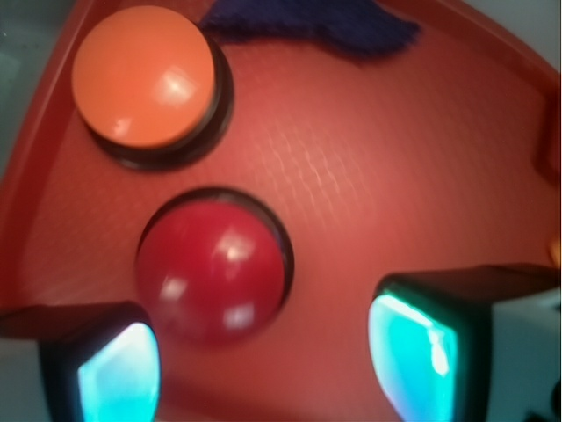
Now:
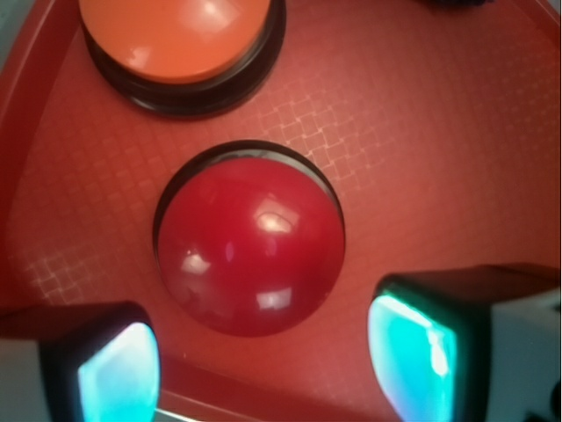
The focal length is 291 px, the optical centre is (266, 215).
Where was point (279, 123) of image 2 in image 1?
[236, 171]
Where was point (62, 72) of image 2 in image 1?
[64, 140]
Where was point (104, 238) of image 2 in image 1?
[98, 270]
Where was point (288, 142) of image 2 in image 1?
[244, 186]
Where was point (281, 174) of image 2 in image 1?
[228, 212]
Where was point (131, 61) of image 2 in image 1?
[113, 134]
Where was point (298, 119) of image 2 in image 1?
[251, 166]
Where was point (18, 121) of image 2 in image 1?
[29, 180]
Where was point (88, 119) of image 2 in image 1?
[85, 175]
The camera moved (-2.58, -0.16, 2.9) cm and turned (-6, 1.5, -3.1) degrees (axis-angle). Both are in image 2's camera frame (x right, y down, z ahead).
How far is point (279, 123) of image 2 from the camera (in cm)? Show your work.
Same point in image 1: (236, 171)
Lens distortion: small
Corrected for the turn = (236, 171) rotated by (6, -1.5, 3.1) degrees = (231, 137)
Shift in x = 231 - 279 = -48 px
Pixels from centre = 231 - 266 = -35 px
Depth = (focal length * move right - pixels from centre * move ahead) / shift = (291 * (-2.58) - (-35) * 2.9) / (-48) = (-750.78 - (-101.5)) / (-48) = -649.28 / (-48) = 13.5 cm
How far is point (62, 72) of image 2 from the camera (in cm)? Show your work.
Same point in image 1: (64, 140)
Lens distortion: too large to triangulate
Depth by eye ≈ 12.2 cm
